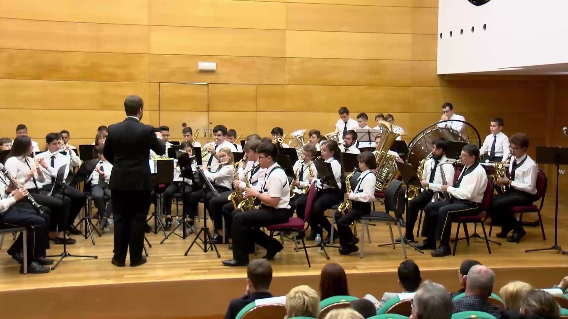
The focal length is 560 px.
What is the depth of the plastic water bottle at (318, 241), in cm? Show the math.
Endpoints: (318, 233), (319, 252)
Actual size: about 21.9 cm
Size in pixels = sqrt((319 - 318)^2 + (252 - 233)^2) = 19 px
Depth = focal length * actual size / size in pixels = 560 * 21.9 / 19 = 645.5 cm
